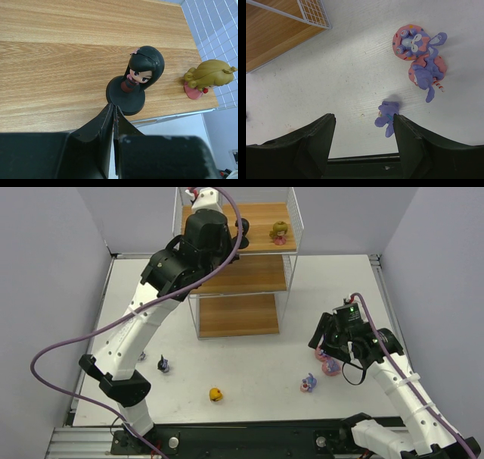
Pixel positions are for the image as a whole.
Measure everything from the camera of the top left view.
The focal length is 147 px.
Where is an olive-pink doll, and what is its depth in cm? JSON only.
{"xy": [208, 76], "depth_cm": 15.9}
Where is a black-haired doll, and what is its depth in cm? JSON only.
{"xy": [143, 68], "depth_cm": 11.8}
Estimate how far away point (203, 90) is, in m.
0.182
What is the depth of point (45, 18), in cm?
16.6
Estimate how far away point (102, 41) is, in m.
0.181
